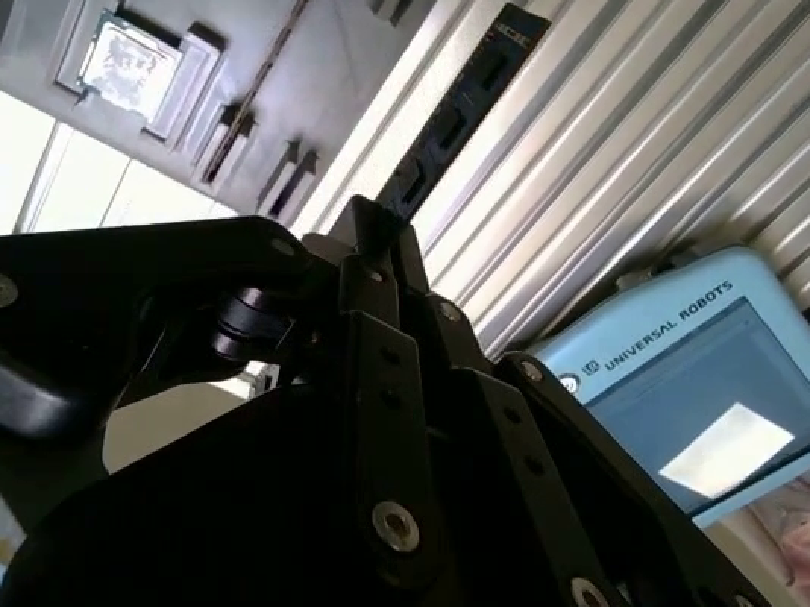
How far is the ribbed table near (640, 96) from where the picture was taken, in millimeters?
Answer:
About 301 mm.
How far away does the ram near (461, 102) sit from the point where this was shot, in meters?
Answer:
About 0.137 m.
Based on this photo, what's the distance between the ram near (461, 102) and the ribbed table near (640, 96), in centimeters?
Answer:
About 20.8 cm.
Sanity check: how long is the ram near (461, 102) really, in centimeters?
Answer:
About 5.4 cm.
